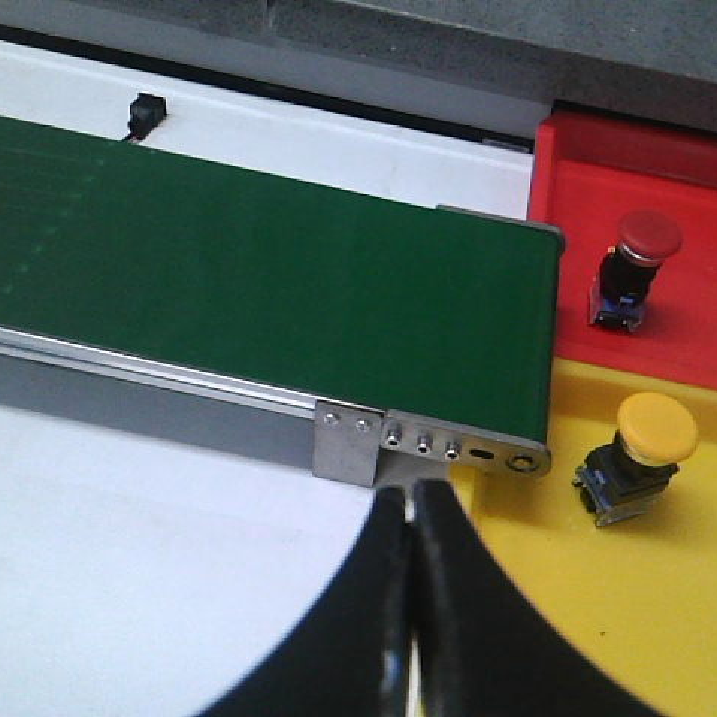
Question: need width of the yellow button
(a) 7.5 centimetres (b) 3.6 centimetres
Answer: (b)

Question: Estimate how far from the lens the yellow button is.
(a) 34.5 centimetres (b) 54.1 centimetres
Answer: (a)

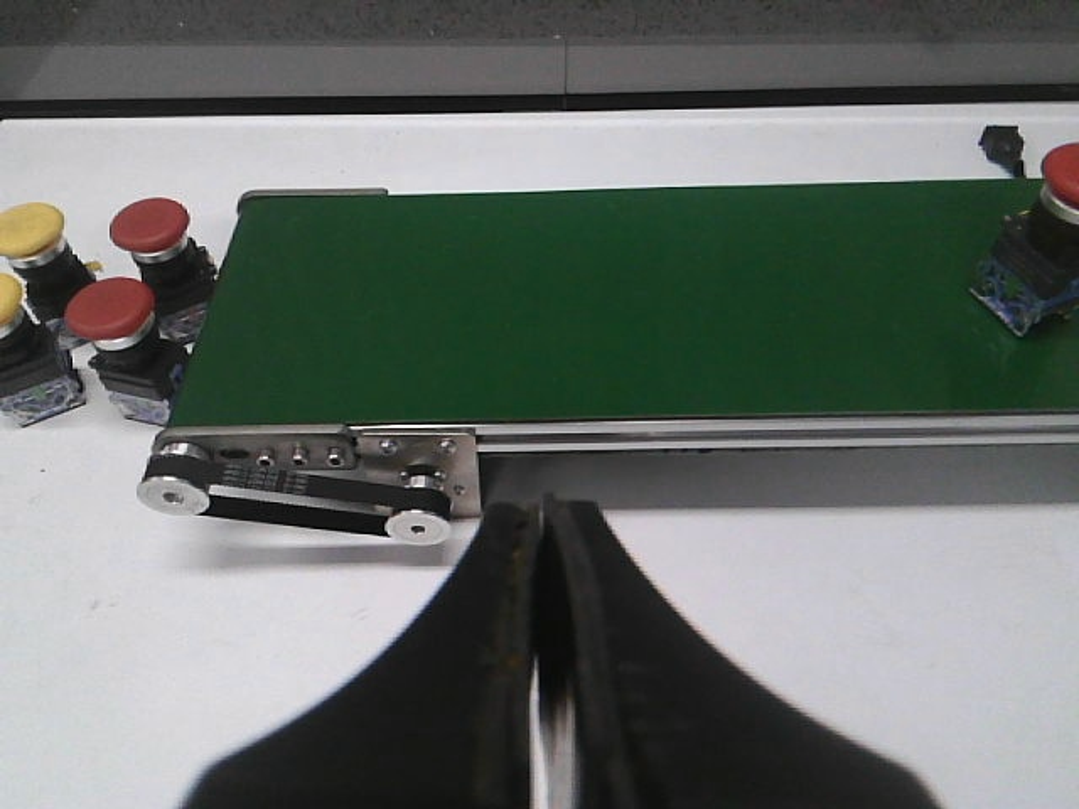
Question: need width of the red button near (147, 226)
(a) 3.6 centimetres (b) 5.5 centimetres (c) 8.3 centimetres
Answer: (a)

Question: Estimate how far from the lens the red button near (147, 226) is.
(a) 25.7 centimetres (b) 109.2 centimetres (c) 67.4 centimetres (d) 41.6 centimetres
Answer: (d)

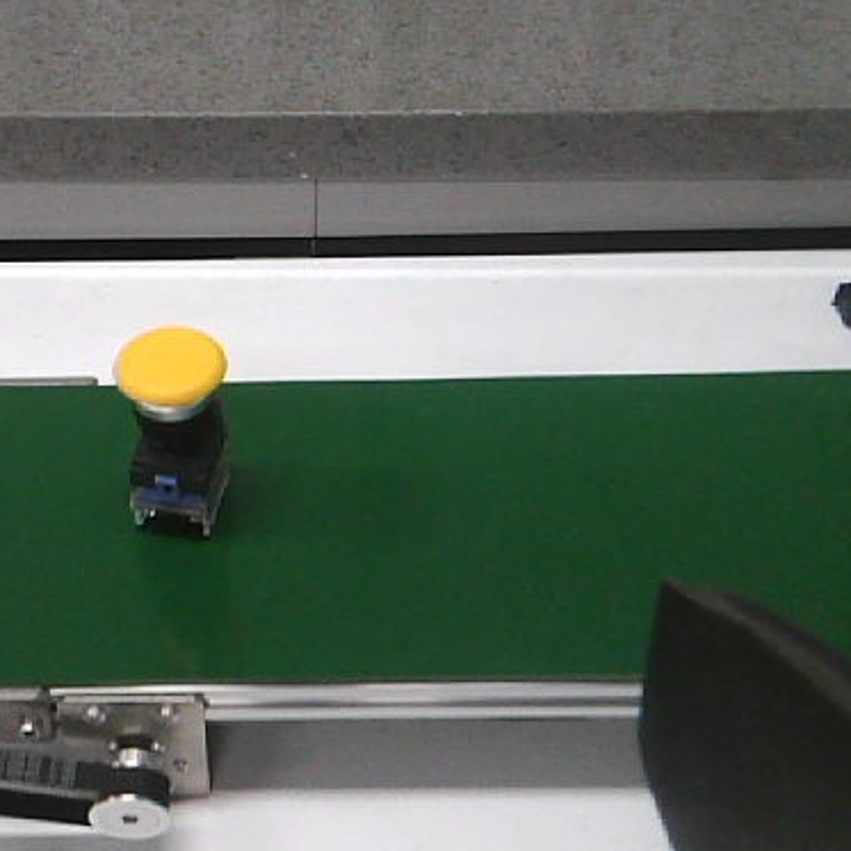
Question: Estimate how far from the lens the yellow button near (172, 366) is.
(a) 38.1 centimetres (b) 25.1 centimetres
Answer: (a)

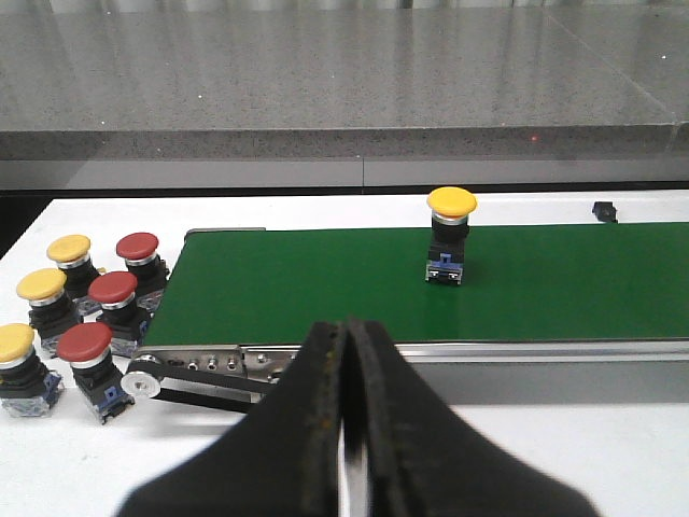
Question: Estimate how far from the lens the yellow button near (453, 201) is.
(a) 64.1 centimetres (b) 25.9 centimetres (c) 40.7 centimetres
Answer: (c)

